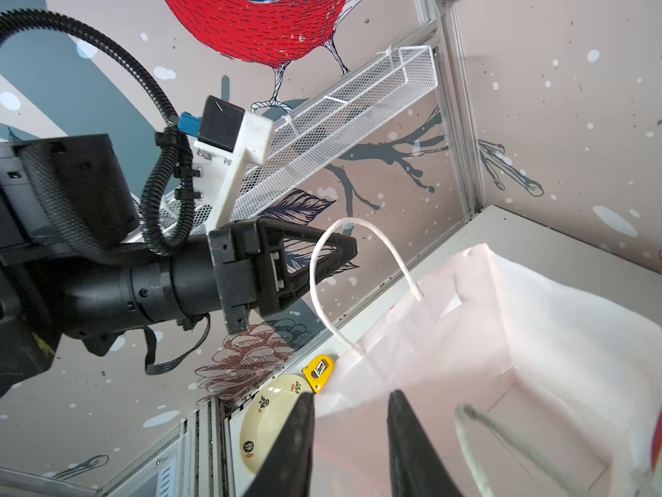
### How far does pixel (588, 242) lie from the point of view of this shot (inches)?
roughly 18.1 inches

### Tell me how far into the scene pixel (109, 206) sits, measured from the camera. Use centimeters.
roughly 18.1 centimeters

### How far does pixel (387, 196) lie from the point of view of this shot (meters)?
roughly 0.589 meters

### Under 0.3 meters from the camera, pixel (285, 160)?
no

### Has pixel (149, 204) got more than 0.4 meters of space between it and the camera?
no

